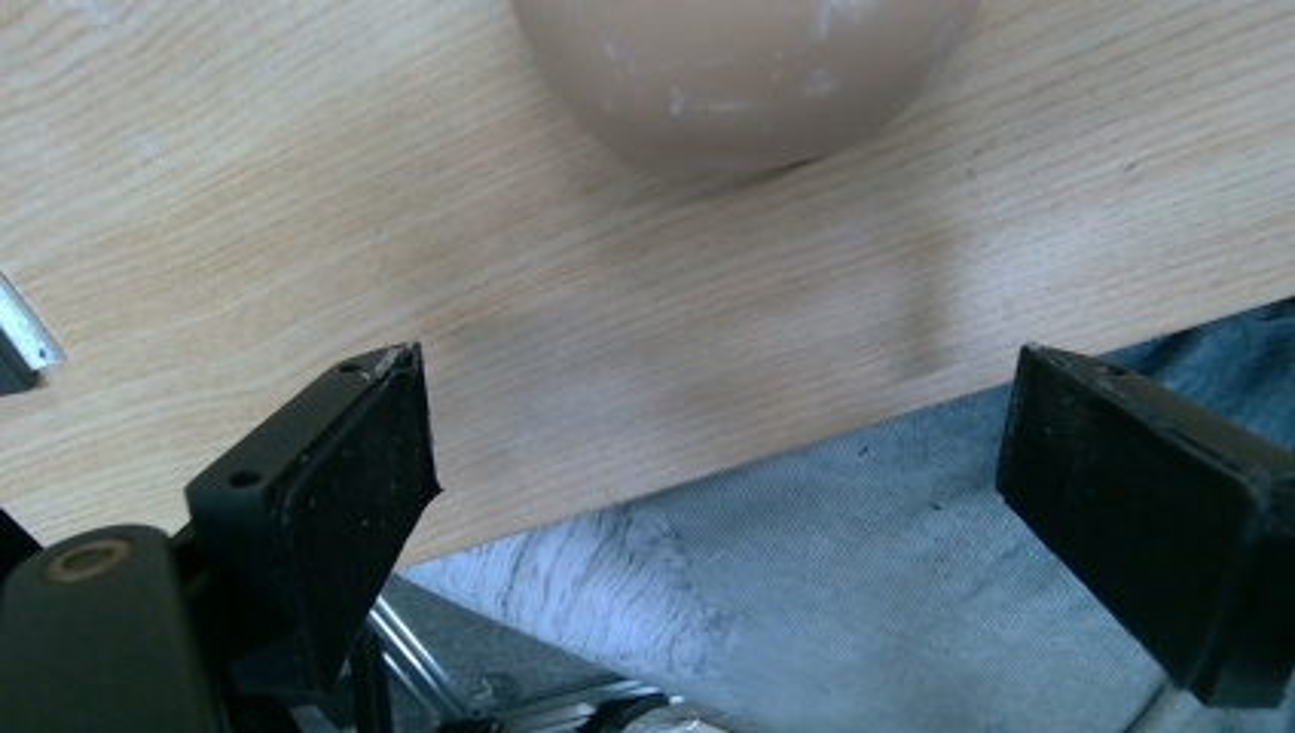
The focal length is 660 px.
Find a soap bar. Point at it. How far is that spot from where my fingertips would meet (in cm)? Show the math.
Where the fingertips would meet: at (707, 404), depth ~ 11.2 cm
Soap bar: at (716, 83), depth ~ 7.0 cm
Ahead = object depth - fingertip depth = 7.0 - 11.2 = -4.2 cm
Right of the fingertips ~ -0.3 cm
Down from the fingertips ~ -3.7 cm
Straight-line distance = sqrt(ahead**2 + right**2 + down**2) = sqrt((-4.2)**2 + (-0.3)**2 + (-3.7)**2) = 5.6 cm
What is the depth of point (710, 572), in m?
0.187
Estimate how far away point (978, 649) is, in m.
0.188
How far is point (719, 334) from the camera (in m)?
0.112
